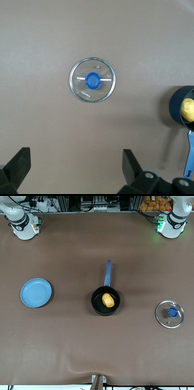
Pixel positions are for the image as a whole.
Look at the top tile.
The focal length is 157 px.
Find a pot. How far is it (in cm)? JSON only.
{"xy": [177, 106], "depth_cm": 55.4}
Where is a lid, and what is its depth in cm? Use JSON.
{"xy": [92, 80], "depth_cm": 54.5}
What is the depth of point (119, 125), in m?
0.628
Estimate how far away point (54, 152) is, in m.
0.636
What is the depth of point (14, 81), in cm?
59.5
